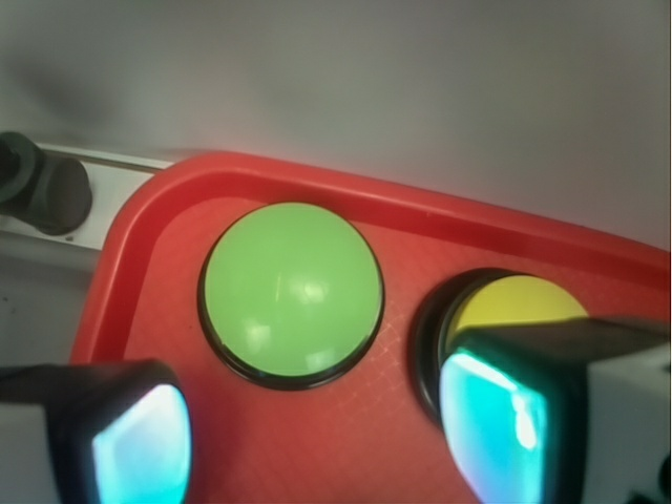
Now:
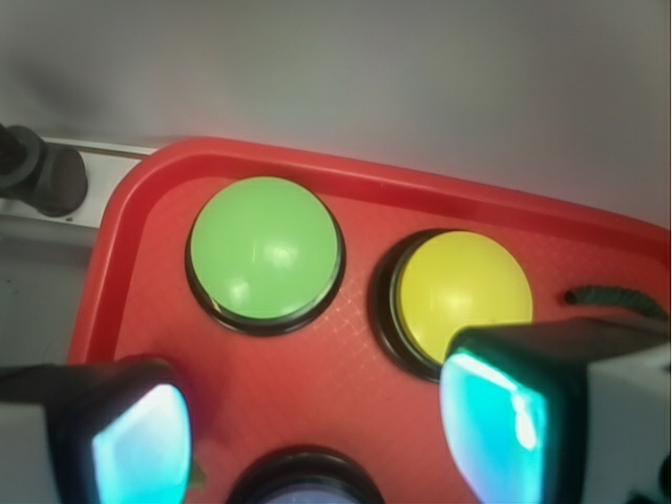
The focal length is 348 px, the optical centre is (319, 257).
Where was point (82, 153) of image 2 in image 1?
[86, 165]
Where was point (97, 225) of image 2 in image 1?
[99, 247]
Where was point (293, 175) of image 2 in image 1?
[326, 199]
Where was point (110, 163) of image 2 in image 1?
[118, 176]
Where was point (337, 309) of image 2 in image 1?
[371, 359]
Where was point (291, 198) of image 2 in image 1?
[326, 229]
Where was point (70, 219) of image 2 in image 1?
[71, 239]
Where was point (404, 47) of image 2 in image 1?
[483, 54]
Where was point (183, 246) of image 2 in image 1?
[196, 277]
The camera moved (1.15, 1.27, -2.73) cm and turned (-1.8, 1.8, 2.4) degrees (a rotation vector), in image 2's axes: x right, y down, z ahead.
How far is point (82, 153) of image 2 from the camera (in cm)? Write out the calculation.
Match in image 1: (86, 165)
Lens distortion: too large to triangulate
Depth ≈ 20.5 cm
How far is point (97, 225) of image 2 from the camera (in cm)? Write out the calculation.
Match in image 1: (99, 247)
Lens distortion: too large to triangulate
Depth ≈ 19.7 cm
